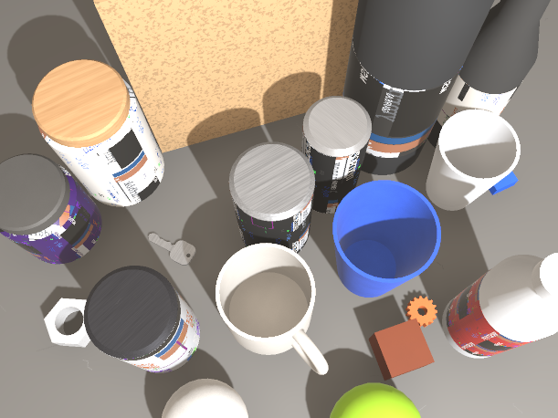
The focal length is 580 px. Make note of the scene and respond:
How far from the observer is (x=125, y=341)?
40.1cm

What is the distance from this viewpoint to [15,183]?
0.471m

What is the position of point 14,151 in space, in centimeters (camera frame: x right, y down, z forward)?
(-26.6, -5.7, 58.9)

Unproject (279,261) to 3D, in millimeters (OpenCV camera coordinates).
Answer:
(0, 45, 497)

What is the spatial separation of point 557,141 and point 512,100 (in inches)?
2.39

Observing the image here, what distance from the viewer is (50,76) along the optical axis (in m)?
0.457

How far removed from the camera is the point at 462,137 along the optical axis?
52.5 cm

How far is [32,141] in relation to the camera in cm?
59.3

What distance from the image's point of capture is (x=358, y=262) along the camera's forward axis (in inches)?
21.25

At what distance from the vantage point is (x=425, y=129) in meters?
0.501

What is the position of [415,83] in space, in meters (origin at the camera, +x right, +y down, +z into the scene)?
(0.099, -0.091, 0.421)

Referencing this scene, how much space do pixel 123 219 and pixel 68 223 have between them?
3.22 inches

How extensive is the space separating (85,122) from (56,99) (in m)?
0.032

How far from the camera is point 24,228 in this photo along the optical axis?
45.9cm

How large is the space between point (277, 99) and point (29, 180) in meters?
0.232

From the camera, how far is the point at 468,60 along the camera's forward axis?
0.458m

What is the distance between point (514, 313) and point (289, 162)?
0.192 m
